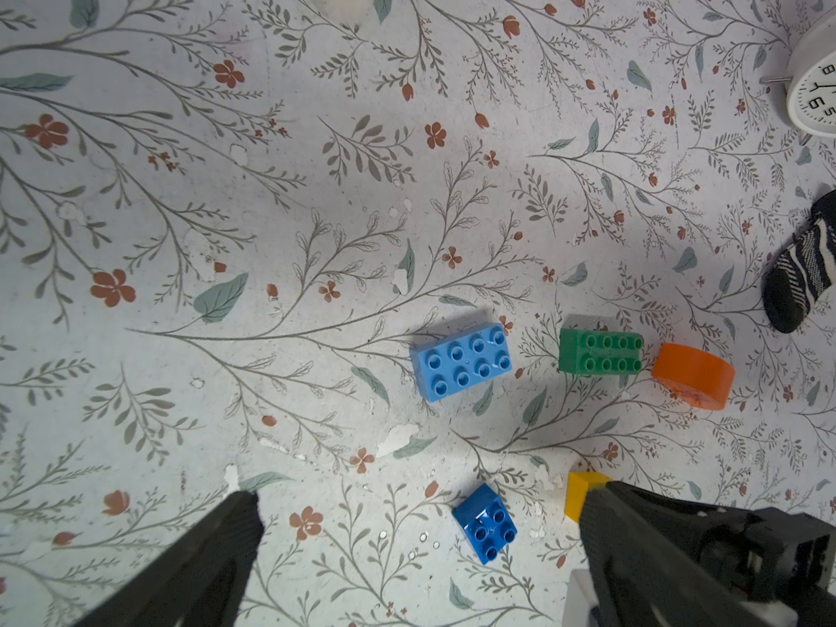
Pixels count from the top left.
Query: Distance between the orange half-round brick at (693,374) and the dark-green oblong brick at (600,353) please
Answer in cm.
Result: 9.6 cm
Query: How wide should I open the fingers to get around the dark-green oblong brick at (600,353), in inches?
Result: 1.2 in
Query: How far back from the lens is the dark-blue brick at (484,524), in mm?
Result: 234 mm
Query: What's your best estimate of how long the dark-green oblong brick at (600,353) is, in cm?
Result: 6.6 cm
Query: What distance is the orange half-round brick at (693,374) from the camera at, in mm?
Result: 292 mm
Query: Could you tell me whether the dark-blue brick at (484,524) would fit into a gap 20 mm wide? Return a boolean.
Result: False
